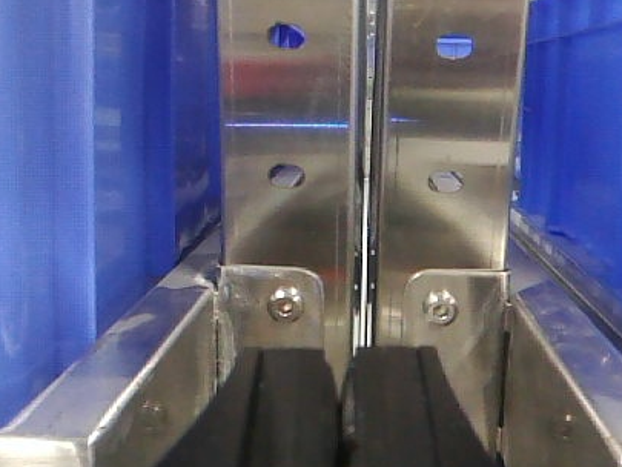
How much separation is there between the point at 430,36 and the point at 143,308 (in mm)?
143

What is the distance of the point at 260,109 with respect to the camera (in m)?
0.27

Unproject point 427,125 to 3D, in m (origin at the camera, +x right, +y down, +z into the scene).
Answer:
(0.038, -0.035, 0.241)

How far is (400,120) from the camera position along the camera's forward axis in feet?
0.78

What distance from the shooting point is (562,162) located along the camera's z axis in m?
0.45

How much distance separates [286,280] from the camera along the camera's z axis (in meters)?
0.27

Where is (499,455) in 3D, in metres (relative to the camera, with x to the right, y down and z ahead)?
(0.082, 0.096, 0.337)

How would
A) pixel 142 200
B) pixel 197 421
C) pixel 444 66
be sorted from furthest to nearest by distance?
pixel 142 200, pixel 444 66, pixel 197 421

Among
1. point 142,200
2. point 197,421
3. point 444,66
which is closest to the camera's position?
point 197,421

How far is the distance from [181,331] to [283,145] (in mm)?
76

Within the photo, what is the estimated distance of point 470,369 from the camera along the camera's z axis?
31.4 cm

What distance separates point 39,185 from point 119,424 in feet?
0.26

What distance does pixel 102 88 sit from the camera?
26.3 cm

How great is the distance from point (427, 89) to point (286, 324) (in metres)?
0.10

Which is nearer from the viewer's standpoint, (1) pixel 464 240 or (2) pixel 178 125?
(1) pixel 464 240

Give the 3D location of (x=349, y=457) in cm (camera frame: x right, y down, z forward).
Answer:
(0.4, 2.5, 8.6)

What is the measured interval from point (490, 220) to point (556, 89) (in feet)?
0.69

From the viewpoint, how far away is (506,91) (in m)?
0.25

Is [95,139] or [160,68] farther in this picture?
[160,68]

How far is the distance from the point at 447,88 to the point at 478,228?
52 mm

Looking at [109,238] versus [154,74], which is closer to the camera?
[109,238]

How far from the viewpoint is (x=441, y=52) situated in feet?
0.80

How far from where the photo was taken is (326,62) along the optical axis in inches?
10.13
